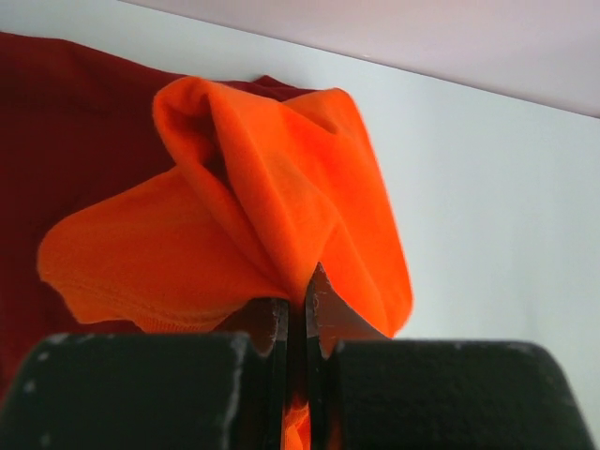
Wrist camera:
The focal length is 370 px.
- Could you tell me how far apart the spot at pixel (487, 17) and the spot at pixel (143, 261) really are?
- around 31.8 cm
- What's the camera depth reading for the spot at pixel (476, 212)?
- around 43.9 cm
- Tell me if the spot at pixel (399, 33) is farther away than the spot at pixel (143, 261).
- yep
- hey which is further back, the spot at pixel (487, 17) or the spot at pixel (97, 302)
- the spot at pixel (487, 17)
